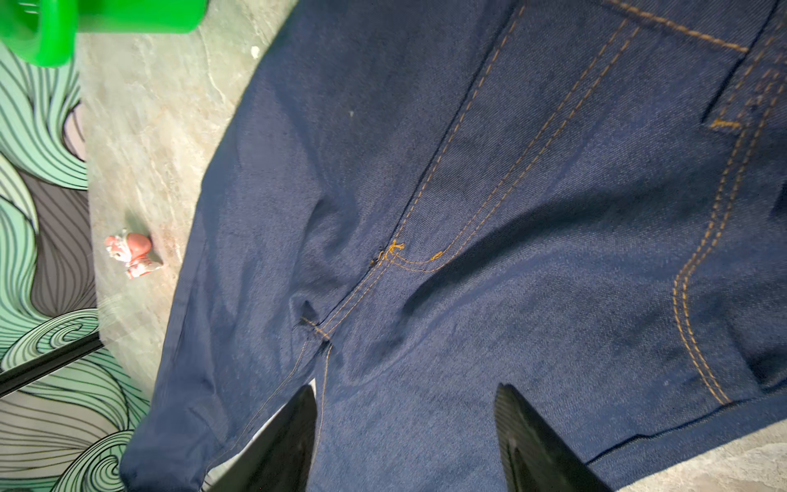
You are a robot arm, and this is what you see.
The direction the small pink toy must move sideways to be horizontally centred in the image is right.
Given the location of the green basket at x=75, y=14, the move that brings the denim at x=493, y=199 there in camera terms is 22.4 centimeters to the left, 8.9 centimeters up and 1.2 centimeters back.
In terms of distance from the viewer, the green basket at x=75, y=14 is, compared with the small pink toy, closer.
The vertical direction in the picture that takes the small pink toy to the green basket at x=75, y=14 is up.
